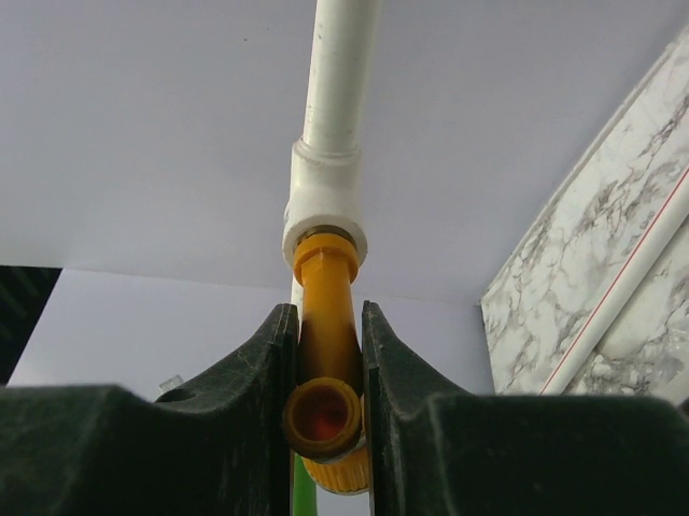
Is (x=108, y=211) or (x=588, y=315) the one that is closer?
(x=588, y=315)

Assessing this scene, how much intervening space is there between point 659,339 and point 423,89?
1.316 ft

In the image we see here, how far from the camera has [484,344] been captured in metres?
0.933

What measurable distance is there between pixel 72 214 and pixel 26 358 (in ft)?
0.969

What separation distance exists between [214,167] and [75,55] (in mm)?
222

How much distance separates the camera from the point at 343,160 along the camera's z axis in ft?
0.606

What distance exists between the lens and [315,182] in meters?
0.184

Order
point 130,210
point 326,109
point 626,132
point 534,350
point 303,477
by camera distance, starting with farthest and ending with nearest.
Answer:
point 130,210, point 534,350, point 626,132, point 303,477, point 326,109

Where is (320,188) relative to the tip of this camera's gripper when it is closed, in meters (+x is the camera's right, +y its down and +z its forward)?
(-0.006, -0.051, 0.034)

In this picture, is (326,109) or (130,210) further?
(130,210)

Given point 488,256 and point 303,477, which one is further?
point 488,256

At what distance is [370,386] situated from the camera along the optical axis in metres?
0.090

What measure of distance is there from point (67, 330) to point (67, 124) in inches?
17.25

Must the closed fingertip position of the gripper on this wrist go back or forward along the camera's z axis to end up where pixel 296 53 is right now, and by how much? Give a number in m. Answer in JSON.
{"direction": "forward", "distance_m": 0.358}

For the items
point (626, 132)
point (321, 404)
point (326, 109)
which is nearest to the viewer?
point (321, 404)

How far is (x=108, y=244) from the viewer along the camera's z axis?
0.835 m

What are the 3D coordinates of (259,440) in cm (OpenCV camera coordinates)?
(-1.7, 3.4, 7.9)

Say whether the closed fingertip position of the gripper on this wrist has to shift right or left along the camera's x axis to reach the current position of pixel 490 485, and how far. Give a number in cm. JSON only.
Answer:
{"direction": "right", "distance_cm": 1.6}

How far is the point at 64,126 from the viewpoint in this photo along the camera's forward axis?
604 mm

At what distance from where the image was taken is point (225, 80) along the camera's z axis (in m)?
0.537

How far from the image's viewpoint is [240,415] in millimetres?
66

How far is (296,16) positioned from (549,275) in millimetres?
525

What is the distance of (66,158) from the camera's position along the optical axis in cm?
65.5

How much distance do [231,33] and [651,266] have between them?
1.789ft

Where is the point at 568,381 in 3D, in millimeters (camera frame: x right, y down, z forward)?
(306, 167, 580)

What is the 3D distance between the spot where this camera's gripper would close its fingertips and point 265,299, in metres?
0.805

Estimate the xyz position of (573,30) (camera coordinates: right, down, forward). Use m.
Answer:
(0.259, -0.265, 0.478)
